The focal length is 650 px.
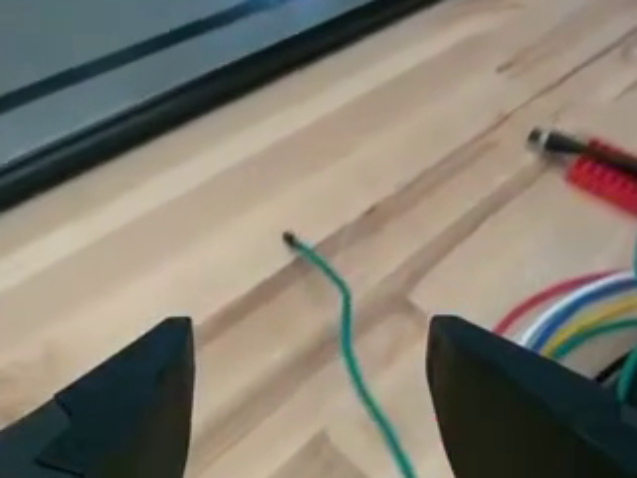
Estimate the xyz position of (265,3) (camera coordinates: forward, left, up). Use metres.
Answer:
(2.269, 0.191, 0.821)

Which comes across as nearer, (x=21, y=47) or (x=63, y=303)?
(x=63, y=303)

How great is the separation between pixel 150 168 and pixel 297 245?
117mm

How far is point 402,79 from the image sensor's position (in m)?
0.555

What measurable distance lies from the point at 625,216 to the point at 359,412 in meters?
0.260

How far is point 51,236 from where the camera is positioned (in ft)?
1.258

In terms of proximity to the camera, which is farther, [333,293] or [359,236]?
[359,236]

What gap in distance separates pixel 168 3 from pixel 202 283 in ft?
6.650

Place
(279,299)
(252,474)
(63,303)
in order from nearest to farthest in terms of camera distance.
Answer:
(252,474)
(63,303)
(279,299)

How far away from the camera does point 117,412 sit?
0.069 meters

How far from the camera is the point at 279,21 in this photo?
86.46 inches

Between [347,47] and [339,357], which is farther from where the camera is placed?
[347,47]

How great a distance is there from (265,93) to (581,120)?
0.257 meters

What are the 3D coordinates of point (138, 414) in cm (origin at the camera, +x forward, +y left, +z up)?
(7.0, 2.0, -1.9)

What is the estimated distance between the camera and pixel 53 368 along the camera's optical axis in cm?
32.7

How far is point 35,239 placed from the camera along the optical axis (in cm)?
38.0

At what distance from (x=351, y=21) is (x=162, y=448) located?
54.8 centimetres

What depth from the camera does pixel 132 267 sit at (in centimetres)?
37.9

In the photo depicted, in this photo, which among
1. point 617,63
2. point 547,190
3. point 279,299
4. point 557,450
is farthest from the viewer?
point 617,63

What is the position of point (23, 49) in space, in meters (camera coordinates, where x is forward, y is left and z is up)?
(1.866, 0.886, 0.570)

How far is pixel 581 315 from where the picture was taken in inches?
16.18

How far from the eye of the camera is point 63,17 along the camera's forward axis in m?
2.021

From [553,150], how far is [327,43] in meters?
0.200
